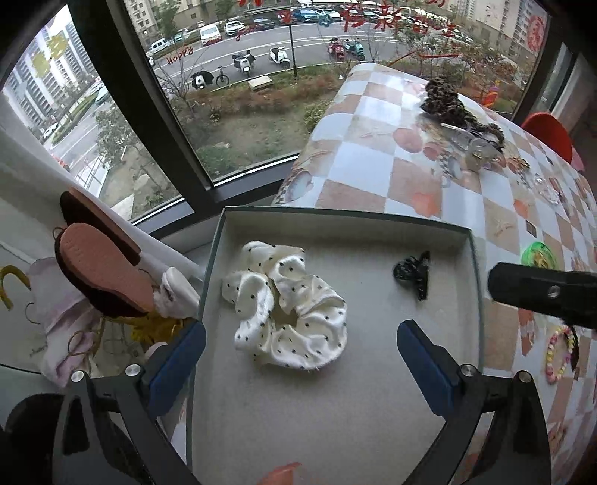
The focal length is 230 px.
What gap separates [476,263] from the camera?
0.149 m

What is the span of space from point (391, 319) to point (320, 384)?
7.5 centimetres

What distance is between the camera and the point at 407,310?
171 millimetres

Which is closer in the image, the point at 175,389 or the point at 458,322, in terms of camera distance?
the point at 175,389

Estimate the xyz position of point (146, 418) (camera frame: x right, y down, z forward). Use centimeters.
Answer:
(-4.4, 4.6, 4.2)

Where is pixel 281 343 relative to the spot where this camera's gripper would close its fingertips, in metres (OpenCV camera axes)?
(-0.012, 0.024, 0.015)

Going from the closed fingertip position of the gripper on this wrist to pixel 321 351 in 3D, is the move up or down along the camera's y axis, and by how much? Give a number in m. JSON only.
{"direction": "down", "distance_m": 0.028}

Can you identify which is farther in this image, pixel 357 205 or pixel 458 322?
pixel 357 205

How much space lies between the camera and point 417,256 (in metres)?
0.186

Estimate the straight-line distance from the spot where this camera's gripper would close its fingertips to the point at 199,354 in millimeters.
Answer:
61

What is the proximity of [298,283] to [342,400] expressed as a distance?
0.097m

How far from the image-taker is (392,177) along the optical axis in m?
0.227

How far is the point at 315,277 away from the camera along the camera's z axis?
0.169 meters

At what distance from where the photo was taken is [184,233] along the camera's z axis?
30.10 inches

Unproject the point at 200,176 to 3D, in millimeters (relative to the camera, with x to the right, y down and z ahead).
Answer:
(-295, -229, 601)

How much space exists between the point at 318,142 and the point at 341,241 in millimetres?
143

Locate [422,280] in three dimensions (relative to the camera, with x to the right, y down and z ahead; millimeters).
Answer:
(98, 21, 167)

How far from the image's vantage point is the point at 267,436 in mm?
139

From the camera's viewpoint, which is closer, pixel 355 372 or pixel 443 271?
pixel 355 372

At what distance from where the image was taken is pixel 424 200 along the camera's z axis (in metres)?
0.215

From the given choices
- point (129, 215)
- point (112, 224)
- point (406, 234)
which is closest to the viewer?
point (406, 234)

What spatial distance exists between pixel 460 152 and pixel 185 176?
2.101ft

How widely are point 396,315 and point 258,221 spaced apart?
5.30 inches

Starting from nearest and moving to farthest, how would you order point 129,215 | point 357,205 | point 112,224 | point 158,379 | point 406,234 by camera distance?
1. point 158,379
2. point 406,234
3. point 357,205
4. point 112,224
5. point 129,215

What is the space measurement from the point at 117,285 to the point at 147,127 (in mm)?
353

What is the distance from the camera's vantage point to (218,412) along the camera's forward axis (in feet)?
0.485

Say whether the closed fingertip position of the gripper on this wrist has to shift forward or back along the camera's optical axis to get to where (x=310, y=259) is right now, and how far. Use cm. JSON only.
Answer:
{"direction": "forward", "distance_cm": 6.0}
